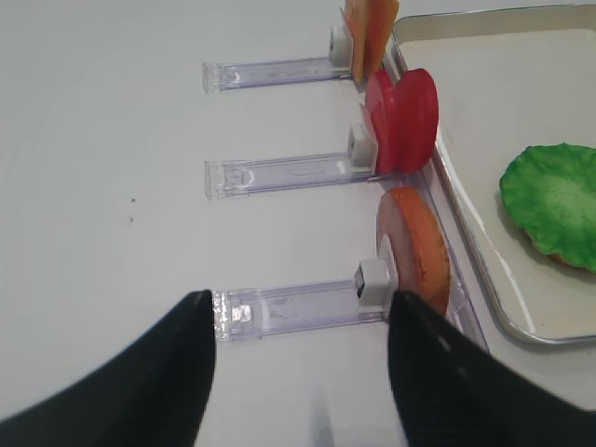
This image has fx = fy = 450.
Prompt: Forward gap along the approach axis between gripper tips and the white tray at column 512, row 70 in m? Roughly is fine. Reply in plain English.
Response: 0.38m along the approach axis.

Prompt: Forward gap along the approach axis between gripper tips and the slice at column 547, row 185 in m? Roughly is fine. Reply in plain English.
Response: 0.24m along the approach axis.

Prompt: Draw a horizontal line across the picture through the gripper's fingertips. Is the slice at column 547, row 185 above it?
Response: Yes.

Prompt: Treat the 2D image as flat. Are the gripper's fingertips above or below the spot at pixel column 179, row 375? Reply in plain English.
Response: In the 2D image, the gripper's fingertips are above the spot at pixel column 179, row 375.

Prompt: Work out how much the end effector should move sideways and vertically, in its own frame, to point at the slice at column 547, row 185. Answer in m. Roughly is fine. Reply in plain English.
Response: It's 0.20m to the right and 0.05m down in the gripper's frame.

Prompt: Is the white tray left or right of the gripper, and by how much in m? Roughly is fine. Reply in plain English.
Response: 0.22m to the right or so.

